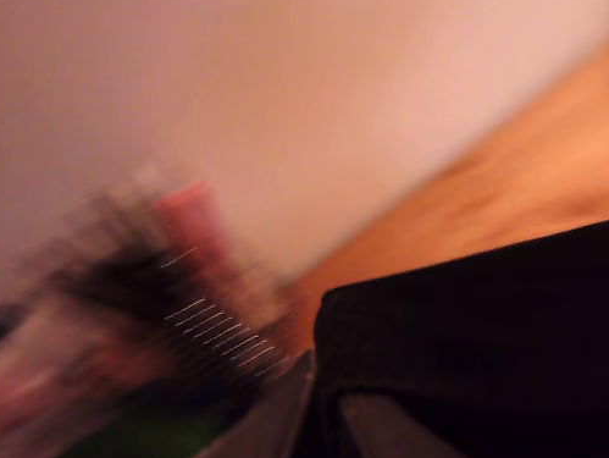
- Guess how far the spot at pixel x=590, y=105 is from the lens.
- 22.5 inches
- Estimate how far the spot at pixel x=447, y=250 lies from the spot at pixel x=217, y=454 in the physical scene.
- 20.7 inches
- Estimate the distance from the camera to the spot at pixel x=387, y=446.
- 3.3 inches
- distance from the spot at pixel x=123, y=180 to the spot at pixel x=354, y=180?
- 10.3 inches
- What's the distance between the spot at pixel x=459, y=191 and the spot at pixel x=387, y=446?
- 22.6 inches
